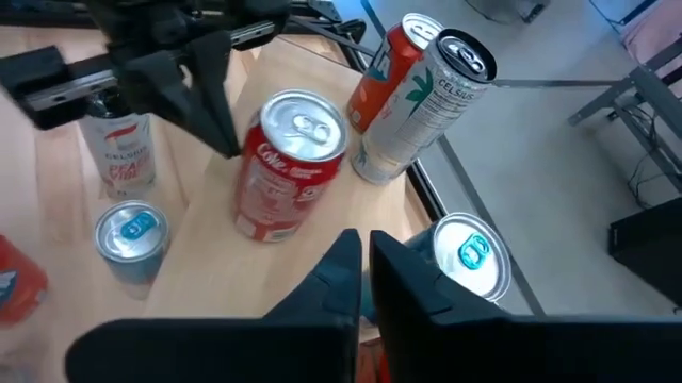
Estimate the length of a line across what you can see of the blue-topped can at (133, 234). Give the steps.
Physical span ≈ 6.2 cm
Edges: (114, 274), (149, 204)
Apparent span = √((149 - 114)² + (274 - 204)²) = 78 px
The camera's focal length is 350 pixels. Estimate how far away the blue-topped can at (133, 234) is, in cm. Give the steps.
Distance from the camera = focal length · physical span / apparent span = 350 · 6.2 / 78 = 27.8 cm
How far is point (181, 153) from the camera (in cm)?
46.0
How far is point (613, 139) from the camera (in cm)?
270.1
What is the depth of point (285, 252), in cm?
29.3
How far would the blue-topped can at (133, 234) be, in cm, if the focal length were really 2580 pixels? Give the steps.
Distance from the camera = focal length · physical span / apparent span = 2580 · 6.2 / 78 = 205.1 cm
